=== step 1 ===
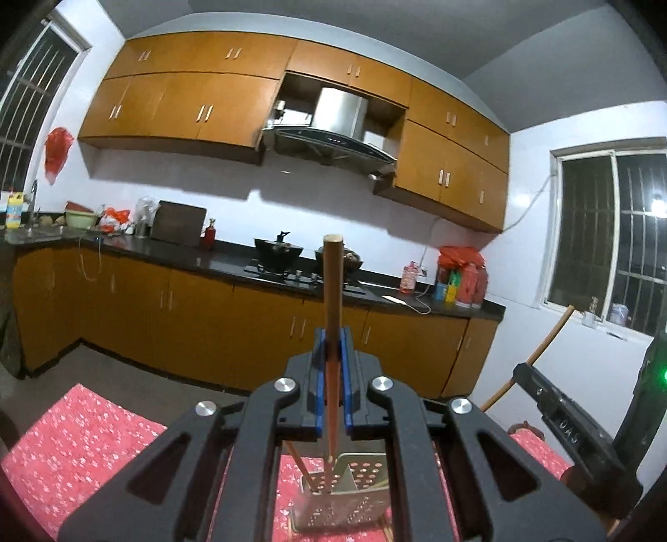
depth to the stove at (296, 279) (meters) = 1.5
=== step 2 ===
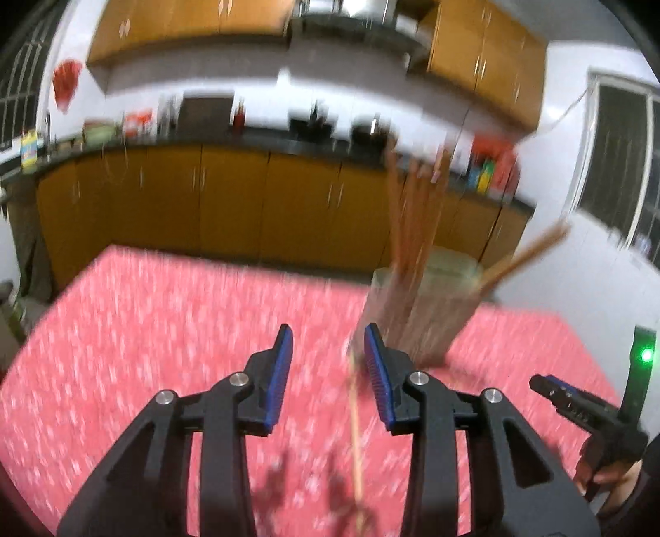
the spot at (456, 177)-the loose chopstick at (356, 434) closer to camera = loose chopstick at (356, 434)
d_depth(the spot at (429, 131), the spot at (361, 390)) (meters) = 1.4
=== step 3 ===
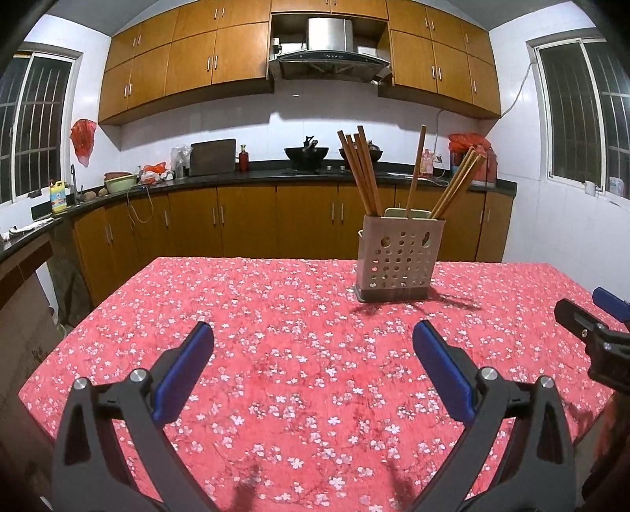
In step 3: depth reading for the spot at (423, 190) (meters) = 1.5
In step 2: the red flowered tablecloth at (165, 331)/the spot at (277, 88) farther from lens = spot at (277, 88)
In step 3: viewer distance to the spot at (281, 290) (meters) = 0.4
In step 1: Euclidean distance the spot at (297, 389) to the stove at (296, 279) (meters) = 1.4
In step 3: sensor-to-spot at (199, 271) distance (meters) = 0.5
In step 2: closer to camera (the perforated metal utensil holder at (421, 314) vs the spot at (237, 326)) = perforated metal utensil holder at (421, 314)
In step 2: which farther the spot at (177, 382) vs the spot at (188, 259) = spot at (188, 259)
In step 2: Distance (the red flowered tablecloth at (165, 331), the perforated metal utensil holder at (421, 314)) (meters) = 0.3
